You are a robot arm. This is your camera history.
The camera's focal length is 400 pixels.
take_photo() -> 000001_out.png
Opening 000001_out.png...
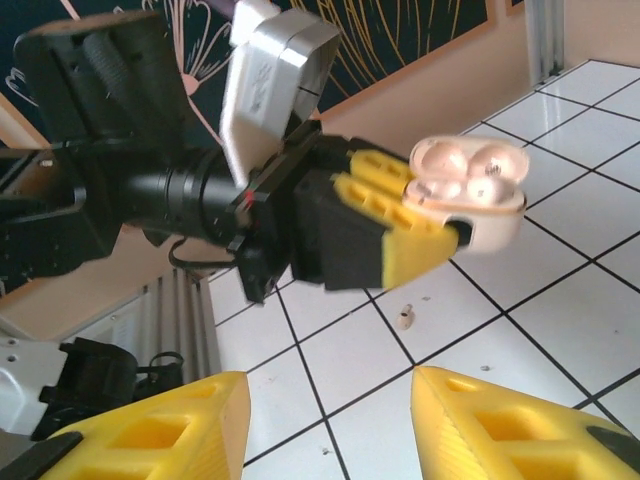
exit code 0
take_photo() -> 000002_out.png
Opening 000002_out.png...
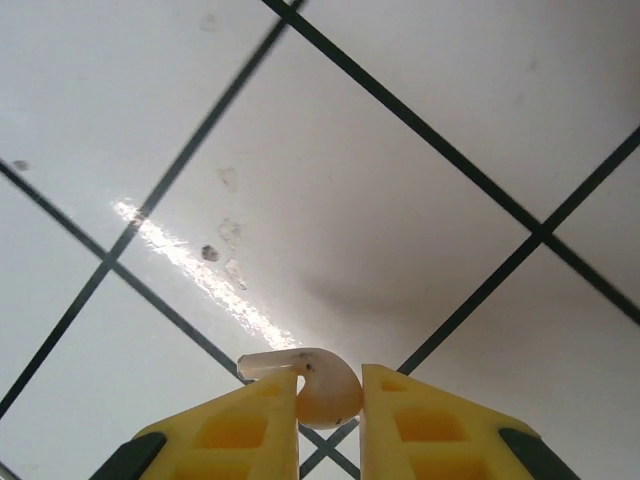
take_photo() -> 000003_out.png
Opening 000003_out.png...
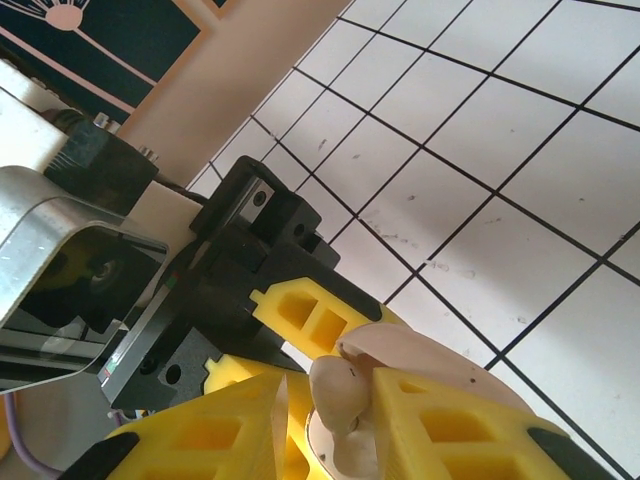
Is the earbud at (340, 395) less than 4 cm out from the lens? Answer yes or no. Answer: No
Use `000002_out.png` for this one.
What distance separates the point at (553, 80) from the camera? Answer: About 11.0 cm
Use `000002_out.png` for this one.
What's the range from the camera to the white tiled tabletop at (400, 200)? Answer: About 12.1 cm
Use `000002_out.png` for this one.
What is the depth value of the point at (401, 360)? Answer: About 12.9 cm
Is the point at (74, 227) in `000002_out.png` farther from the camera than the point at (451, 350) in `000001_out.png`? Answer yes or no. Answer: No
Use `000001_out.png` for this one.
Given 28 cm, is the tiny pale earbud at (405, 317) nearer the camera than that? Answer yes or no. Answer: No
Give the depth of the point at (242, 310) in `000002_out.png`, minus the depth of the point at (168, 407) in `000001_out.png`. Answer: 6.1 cm
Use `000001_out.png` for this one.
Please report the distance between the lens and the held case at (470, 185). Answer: About 18.0 cm
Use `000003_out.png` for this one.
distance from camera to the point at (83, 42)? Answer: About 53.5 cm
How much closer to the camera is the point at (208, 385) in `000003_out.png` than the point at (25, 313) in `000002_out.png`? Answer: 2.7 cm
